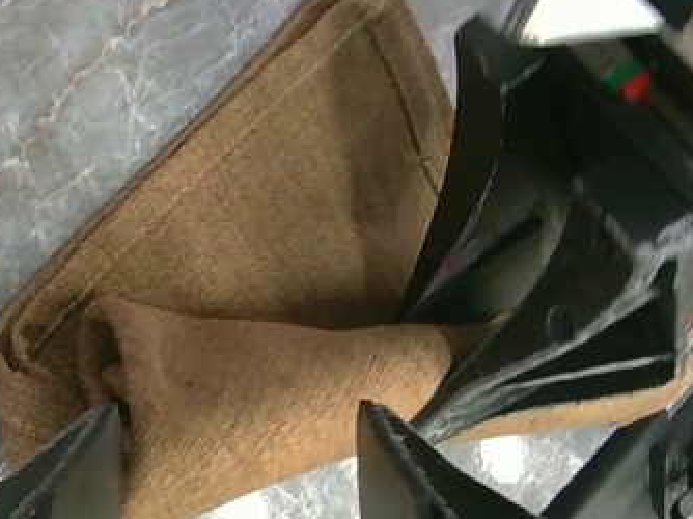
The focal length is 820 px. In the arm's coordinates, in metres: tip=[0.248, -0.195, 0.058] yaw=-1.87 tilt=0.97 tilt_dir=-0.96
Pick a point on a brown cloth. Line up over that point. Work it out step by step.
Brown cloth: at (227, 299)
Spot straight below the gripper: (143, 396)
Gap right in the picture ≈ 0.042 m
Gap up in the picture ≈ 0.014 m
Picture right, in the arm's axes = (cos(yaw), sin(yaw)) = (cos(-1.87), sin(-1.87)) = (-0.295, -0.956)
Picture up, in the arm's axes = (-sin(yaw), cos(yaw)) = (0.956, -0.295)
Move = gap right × picture right + gap up × picture up = 0.042 × (-0.295, -0.956) + 0.014 × (0.956, -0.295) = (0.001, -0.044) m
New position = tip + move = (0.248, -0.195) + (0.001, -0.044) = (0.249, -0.239) m
Distance to move = √(0.001² + (-0.044)²) = 0.044 m
Lined up before moving (within 0.02 m)? 0.044 ≥ 0.02, so no
